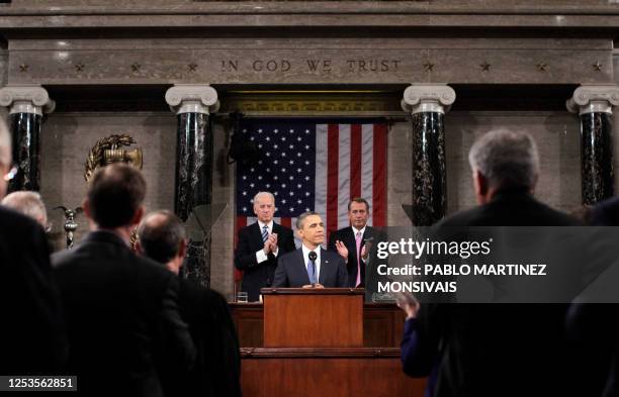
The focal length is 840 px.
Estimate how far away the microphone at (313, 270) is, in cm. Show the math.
Edges: (312, 251), (312, 285)
Real span across the view: about 30.5 cm
Span in the image = 285 - 251 = 34 px
Distance = focal length * real span / span in the image = 840 * 30.5 / 34 = 753.5 cm
